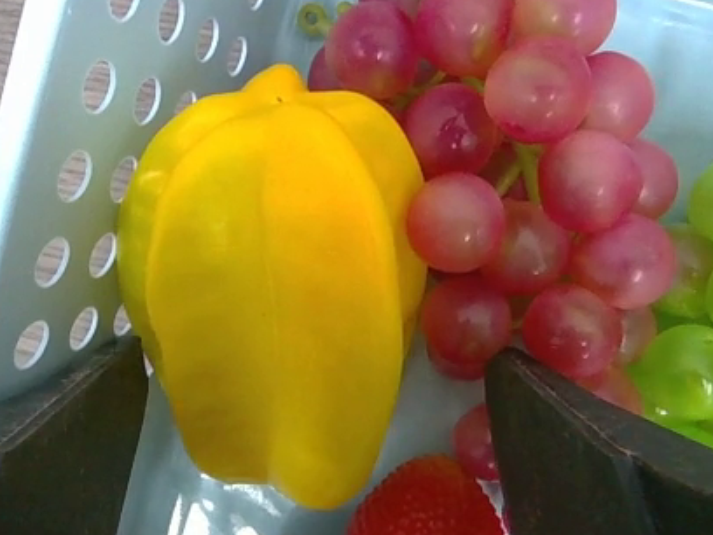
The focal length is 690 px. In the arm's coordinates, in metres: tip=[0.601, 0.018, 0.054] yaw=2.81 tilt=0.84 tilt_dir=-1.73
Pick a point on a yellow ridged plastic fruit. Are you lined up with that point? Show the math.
Yellow ridged plastic fruit: at (271, 273)
Spot straight below the gripper: (313, 355)
Offset right in the picture ~ 0.001 m
Offset up in the picture ~ 0.021 m
Picture right, in the arm's axes = (cos(yaw), sin(yaw)) = (cos(2.81), sin(2.81)) = (-0.946, 0.326)
Picture up, in the arm's axes = (-sin(yaw), cos(yaw)) = (-0.326, -0.946)
Move = offset right * picture right + offset up * picture up = 0.001 * (-0.946, 0.326) + 0.021 * (-0.326, -0.946) = (-0.008, -0.020) m
Target = tip + move = (0.601, 0.018) + (-0.008, -0.020) = (0.593, -0.002) m
Distance to move = sqrt((-0.008)**2 + (-0.020)**2) = 0.022 m
Lined up (within 0.02 m)? 0.022 >= 0.02, so no
